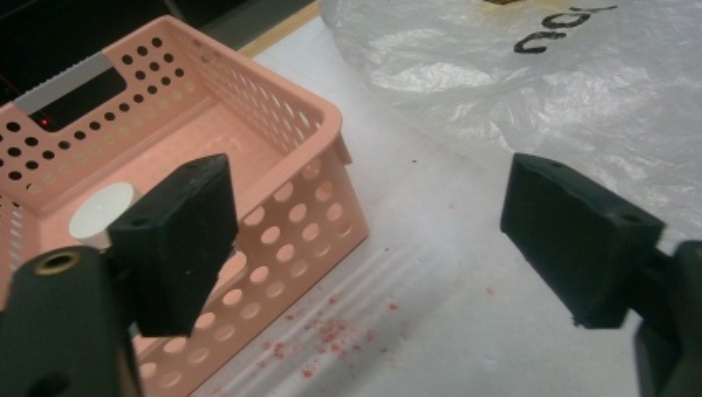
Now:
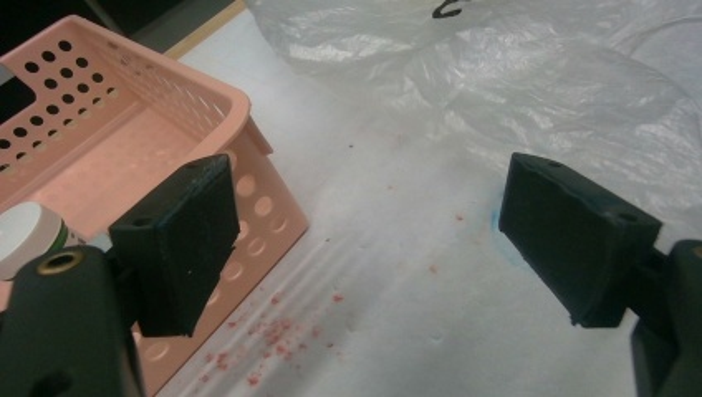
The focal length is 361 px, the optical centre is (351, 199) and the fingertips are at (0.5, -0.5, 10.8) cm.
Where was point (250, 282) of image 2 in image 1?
[311, 280]
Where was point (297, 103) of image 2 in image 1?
[364, 116]
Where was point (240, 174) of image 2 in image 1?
[320, 181]
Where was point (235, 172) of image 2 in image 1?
[316, 179]
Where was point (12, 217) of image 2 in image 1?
[108, 194]
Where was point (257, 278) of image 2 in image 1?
[317, 277]
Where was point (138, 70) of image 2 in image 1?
[216, 66]
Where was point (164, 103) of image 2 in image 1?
[239, 101]
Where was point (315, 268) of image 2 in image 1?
[373, 275]
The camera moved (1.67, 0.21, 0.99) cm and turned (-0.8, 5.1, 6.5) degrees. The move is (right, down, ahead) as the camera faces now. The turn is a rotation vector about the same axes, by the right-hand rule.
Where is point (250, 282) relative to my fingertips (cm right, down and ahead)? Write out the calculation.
In image 1: (311, 280)
Lens distortion: small
Corrected for the turn = (311, 280) rotated by (0.8, -5.1, -6.5) degrees = (288, 282)
Parallax in x = 288 - 250 = 38 px
Pixels from centre = 288 - 351 = -63 px
Depth = (focal length × move right - pixels from centre × move ahead) / parallax = (361 × 1.67 - (-63) × 0.99) / 38 = (602.87 - (-62.37)) / 38 = 665.24 / 38 = 17.5 cm
Right of the camera = (x - centre x) × depth / focal length = (250 - 351) × 17.5 / 361 = -4.9 cm
Down from the camera = (y - centre y) × depth / focal length = (282 - 199) × 17.5 / 361 = 4.0 cm
From the fingertips = (right, down, depth) - fingertips = (-4.9, 4.0, 17.5) - (0.5, -0.5, 10.8) = (-5.4, 4.5, 6.7) cm
Between the fingers? no
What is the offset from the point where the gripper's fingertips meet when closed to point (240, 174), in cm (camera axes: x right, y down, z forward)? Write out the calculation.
In image 1: (320, 181)
Lens distortion: small
Corrected for the turn = (320, 181) rotated by (0.8, -5.1, -6.5) degrees = (285, 181)
Parallax in x = 285 - 240 = 45 px
Pixels from centre = 285 - 351 = -66 px
Depth = (focal length × move right - pixels from centre × move ahead) / parallax = (361 × 1.67 - (-66) × 0.99) / 45 = (602.87 - (-65.34)) / 45 = 668.21 / 45 = 14.8 cm
Right of the camera = (x - centre x) × depth / focal length = (240 - 351) × 14.8 / 361 = -4.6 cm
Down from the camera = (y - centre y) × depth / focal length = (174 - 199) × 14.8 / 361 = -1.0 cm
From the fingertips = (right, down, depth) - fingertips = (-4.6, -1.0, 14.8) - (0.5, -0.5, 10.8) = (-5.1, -0.5, 4.0) cm
Between the fingers? no
